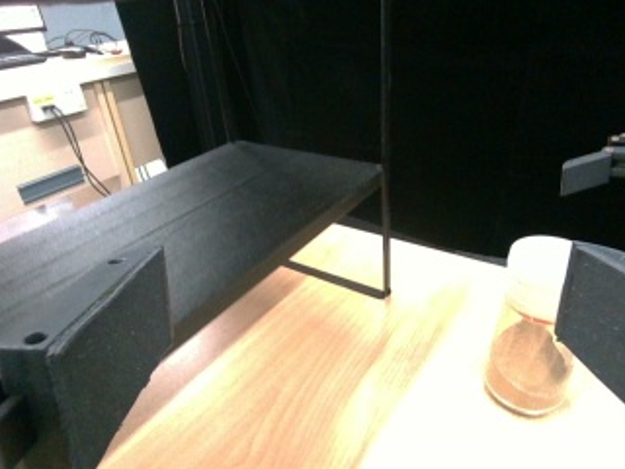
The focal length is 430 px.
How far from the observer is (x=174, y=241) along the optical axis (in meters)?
0.289

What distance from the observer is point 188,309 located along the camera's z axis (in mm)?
225

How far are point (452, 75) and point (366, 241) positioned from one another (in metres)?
0.696

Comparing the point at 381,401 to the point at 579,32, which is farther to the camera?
the point at 579,32

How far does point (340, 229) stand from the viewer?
1.936ft

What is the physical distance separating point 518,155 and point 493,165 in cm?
6.6

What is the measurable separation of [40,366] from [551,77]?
110.4cm

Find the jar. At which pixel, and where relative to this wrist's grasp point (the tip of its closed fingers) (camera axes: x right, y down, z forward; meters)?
(530, 331), offset (0.140, 0.059, 0.177)

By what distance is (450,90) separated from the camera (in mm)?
1070

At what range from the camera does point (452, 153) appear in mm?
1142

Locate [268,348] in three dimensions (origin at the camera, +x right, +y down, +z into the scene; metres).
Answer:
(-0.041, 0.108, 0.399)

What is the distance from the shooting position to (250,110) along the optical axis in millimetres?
1493

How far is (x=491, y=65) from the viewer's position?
3.253ft

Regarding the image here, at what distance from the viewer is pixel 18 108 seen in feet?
4.169

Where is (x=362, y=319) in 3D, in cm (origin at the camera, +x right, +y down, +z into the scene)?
(5.0, 8.5, 42.6)

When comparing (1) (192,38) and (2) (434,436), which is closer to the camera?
(2) (434,436)

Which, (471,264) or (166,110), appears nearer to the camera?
(471,264)

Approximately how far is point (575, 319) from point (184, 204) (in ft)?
0.981
